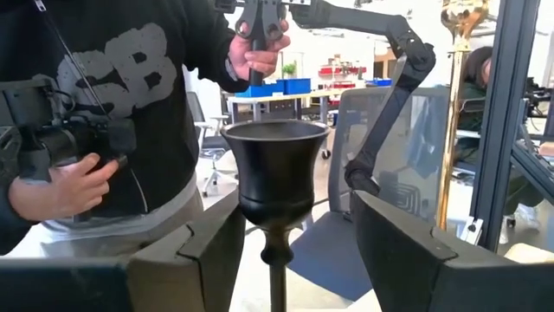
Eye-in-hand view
To aim the arm at the black holder at pixel (x=273, y=146), jog it eleven millimetres to the left and twenty-eight millimetres up.
In the gripper's frame, the gold holder at pixel (x=464, y=13) sits relative to its pointing line, up or down, at seventy-five millimetres up.
Aligning the TCP with the gold holder at pixel (x=464, y=13) requires a shift to the right.
From the lens, the gold holder at pixel (x=464, y=13) is about one hundred fifty-three millimetres away.
Seen from the camera, the black holder at pixel (x=273, y=146) lies at a depth of eighty-four millimetres.
